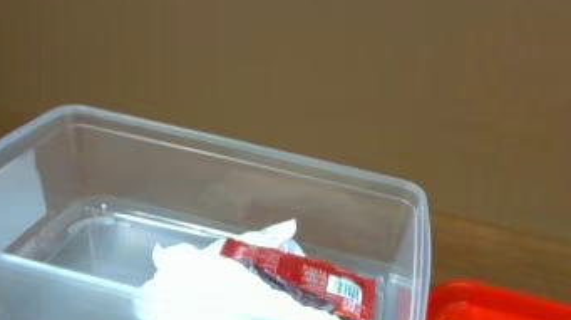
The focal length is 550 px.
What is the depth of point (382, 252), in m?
0.48
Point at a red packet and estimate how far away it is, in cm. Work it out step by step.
Location: (327, 287)
Opposite edges: (221, 250), (373, 303)
Span in the image = √((373 − 221)² + (303 − 250)²) = 161 px
True span ≈ 13.6 cm
Distance = focal length × true span / span in the image = 550 × 13.6 / 161 = 46.5 cm
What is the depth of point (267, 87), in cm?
56.1
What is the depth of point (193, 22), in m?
0.54
